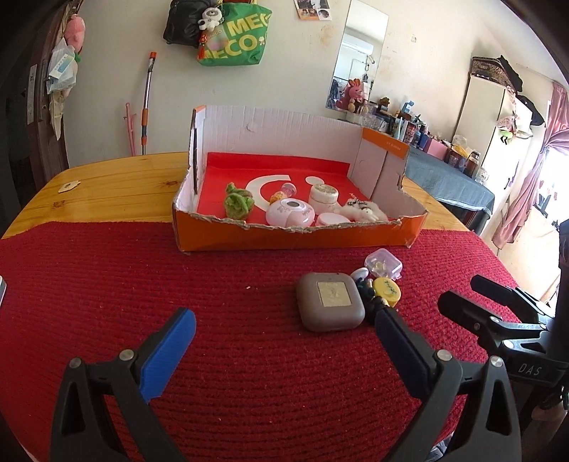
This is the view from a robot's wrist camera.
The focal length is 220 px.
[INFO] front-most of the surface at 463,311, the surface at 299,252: The surface at 463,311
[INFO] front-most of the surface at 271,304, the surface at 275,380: The surface at 275,380
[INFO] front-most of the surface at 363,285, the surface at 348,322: The surface at 348,322
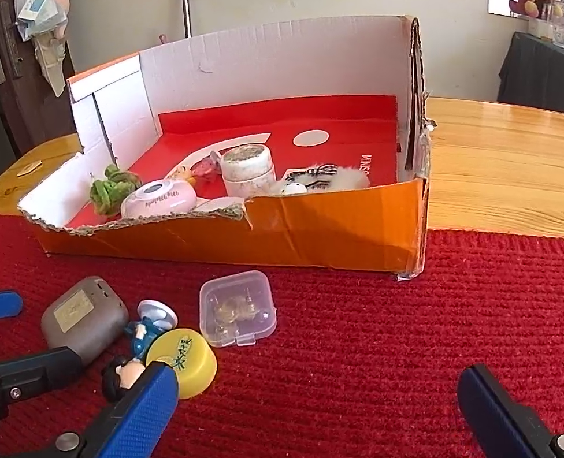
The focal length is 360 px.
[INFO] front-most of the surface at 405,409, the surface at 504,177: The surface at 405,409
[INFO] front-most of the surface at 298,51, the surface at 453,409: The surface at 453,409
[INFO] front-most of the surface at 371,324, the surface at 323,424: The surface at 323,424
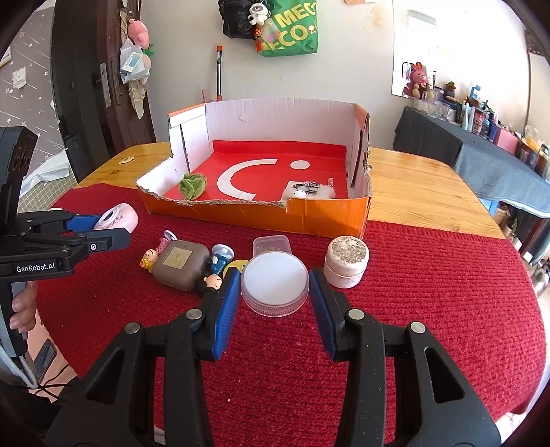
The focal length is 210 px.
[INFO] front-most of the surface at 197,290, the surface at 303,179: The surface at 197,290
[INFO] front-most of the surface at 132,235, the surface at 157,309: The surface at 157,309
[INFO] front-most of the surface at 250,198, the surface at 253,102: The surface at 250,198
